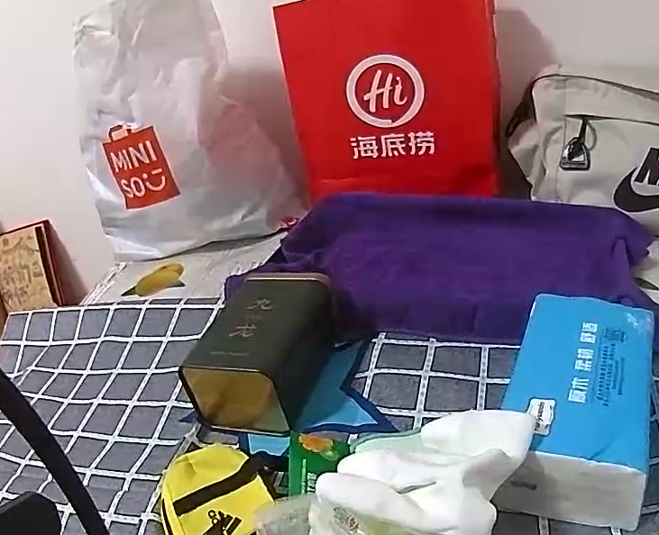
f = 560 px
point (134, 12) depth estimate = 51.8 cm
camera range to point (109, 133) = 59.5 cm
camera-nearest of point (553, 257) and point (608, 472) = point (608, 472)
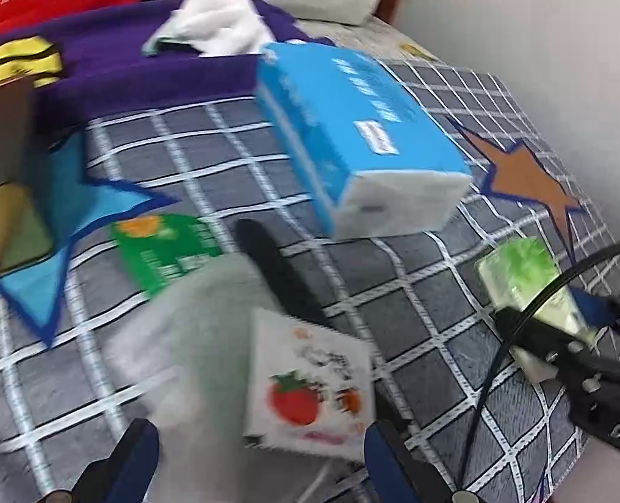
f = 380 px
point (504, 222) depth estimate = 26.6 cm
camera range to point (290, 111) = 23.0 cm
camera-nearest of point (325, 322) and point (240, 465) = point (240, 465)
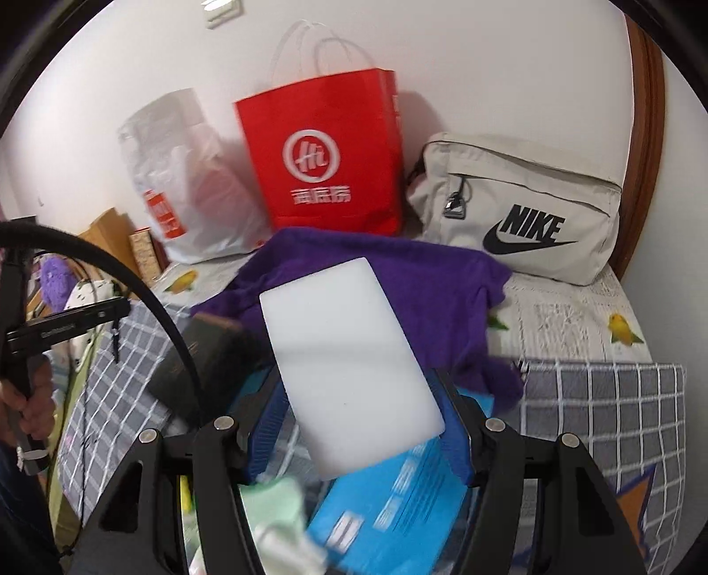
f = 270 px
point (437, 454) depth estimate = 15.5 cm
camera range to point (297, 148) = 34.6 cm
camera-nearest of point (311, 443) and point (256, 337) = point (311, 443)
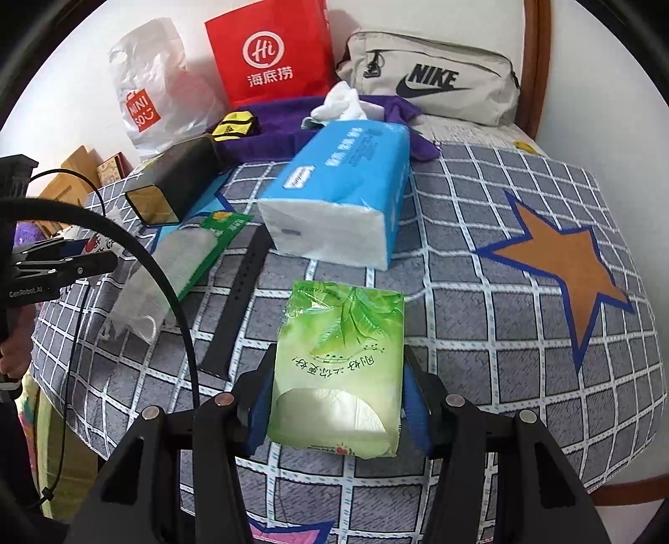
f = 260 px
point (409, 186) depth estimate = 23.8 cm
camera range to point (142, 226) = 26.2 cm
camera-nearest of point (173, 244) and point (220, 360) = point (220, 360)
